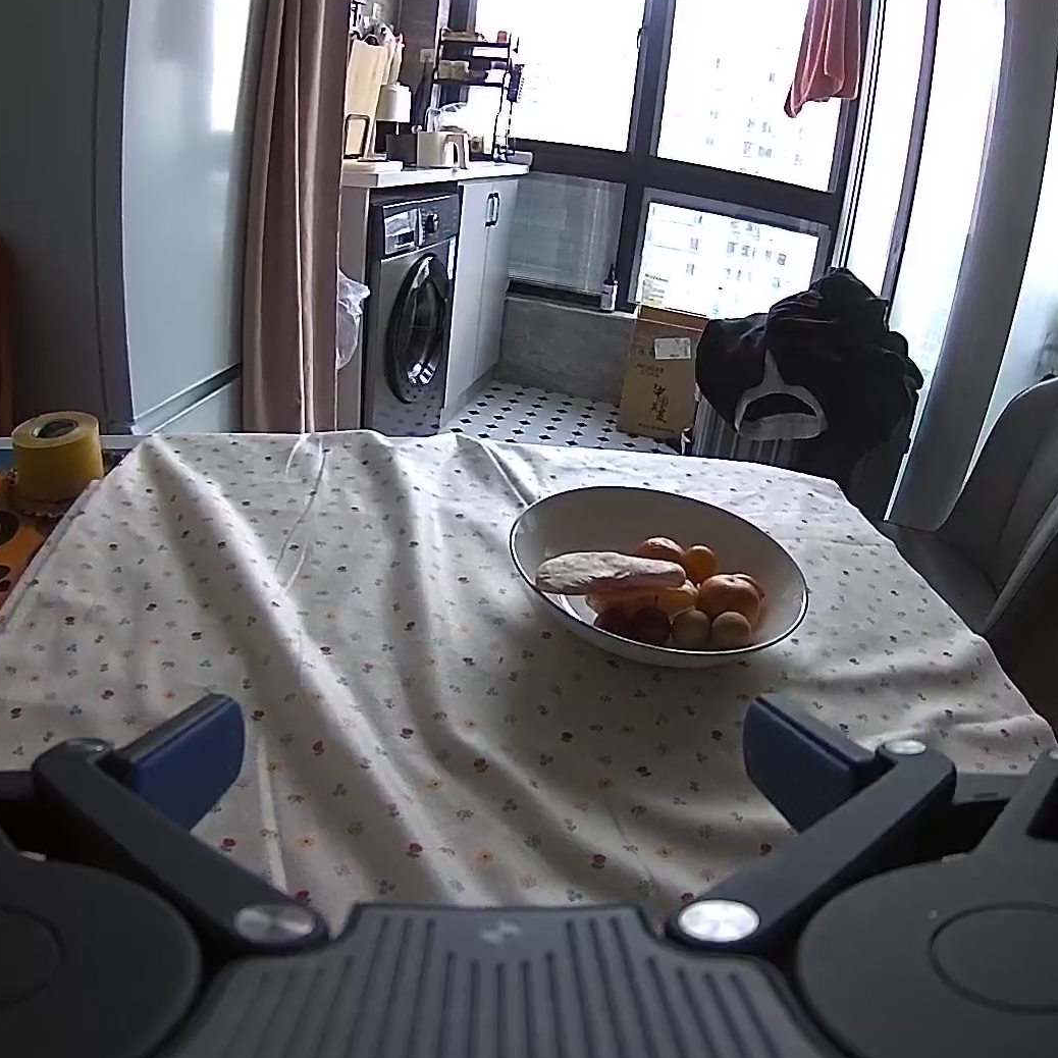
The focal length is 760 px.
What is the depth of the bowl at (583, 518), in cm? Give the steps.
Physical size ≈ 20.1 cm
Edges: (510, 545), (806, 611)
Apparent size = √((806 - 510)² + (611 - 545)²) = 303 px
Depth = focal length × physical size / apparent size = 760 × 20.1 / 303 = 50.4 cm
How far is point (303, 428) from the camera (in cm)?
145.1
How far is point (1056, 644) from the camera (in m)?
1.061
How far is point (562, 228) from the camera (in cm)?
292.2
